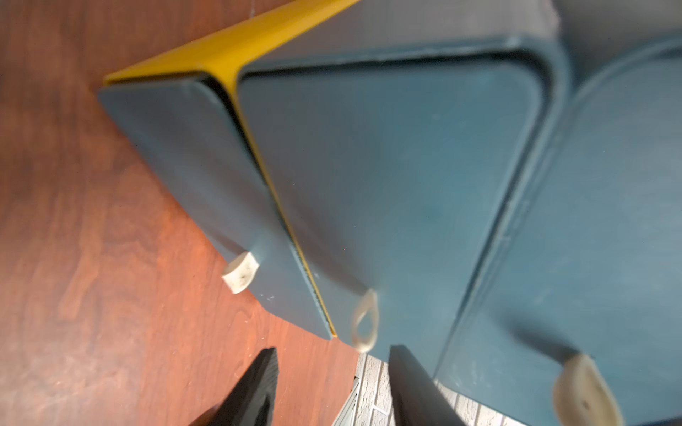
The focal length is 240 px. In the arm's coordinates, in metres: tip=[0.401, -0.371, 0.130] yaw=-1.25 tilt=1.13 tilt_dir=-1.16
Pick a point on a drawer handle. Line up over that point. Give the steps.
Drawer handle: at (363, 343)
Where the gripper would land: (169, 281)
Error right in the image ≈ 0.016 m
Error up in the image ≈ -0.007 m
Image right, in the arm's axes = (cos(yaw), sin(yaw)) = (cos(-1.25), sin(-1.25)) = (0.315, -0.949)
Image up, in the arm's axes = (-sin(yaw), cos(yaw)) = (0.949, 0.315)
Move = error right × image right + error up × image up = 0.016 × (0.315, -0.949) + (-0.007) × (0.949, 0.315) = (-0.002, -0.017) m
Target = tip + move = (0.401, -0.371) + (-0.002, -0.017) = (0.399, -0.388) m
Distance to move = √((-0.002)² + (-0.017)²) = 0.017 m
Already lined up (within 0.02 m)? 0.017 < 0.02, so yes
